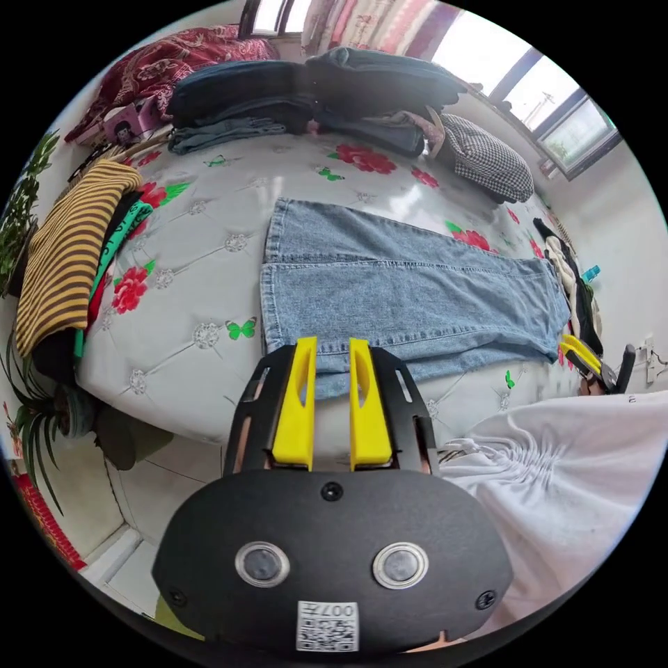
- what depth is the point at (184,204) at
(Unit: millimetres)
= 230
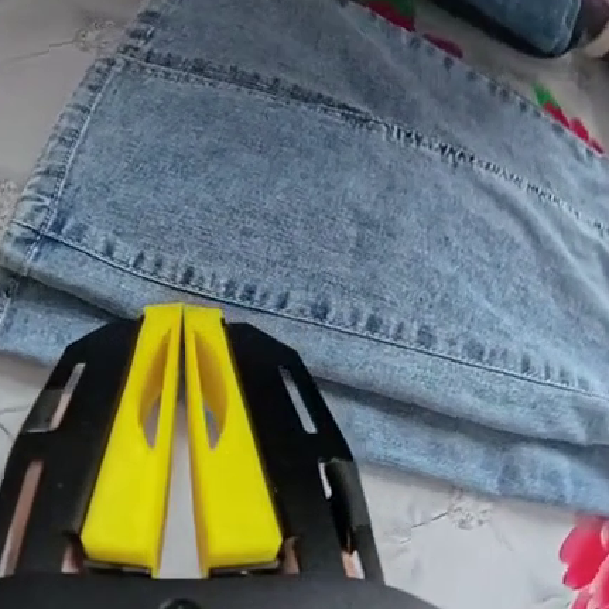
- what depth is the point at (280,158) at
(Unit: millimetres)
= 208
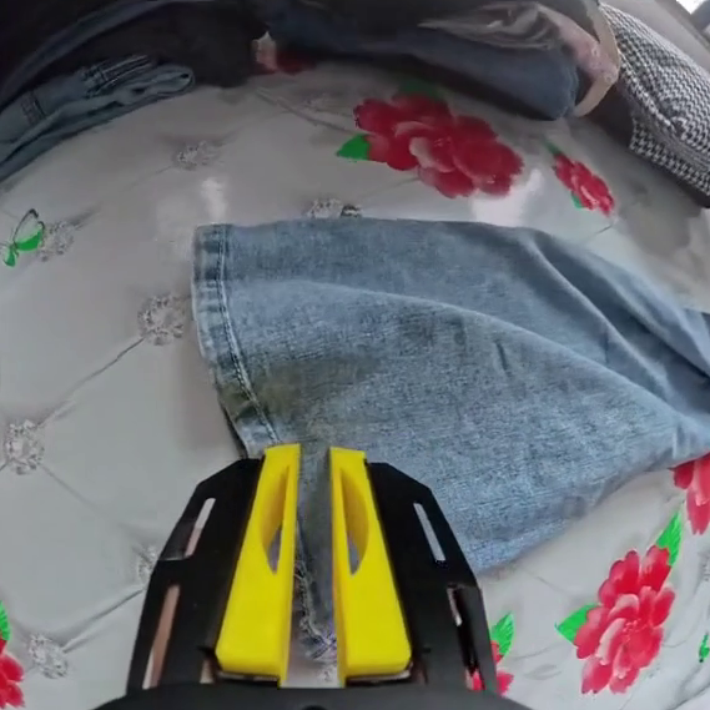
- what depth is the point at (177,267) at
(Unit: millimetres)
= 201
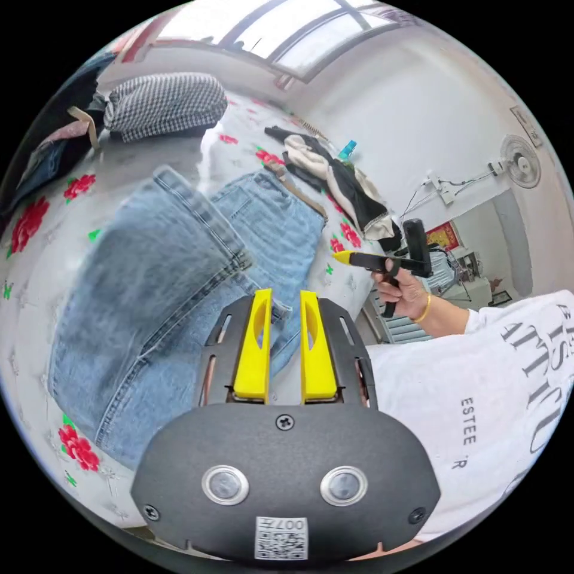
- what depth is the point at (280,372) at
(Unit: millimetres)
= 257
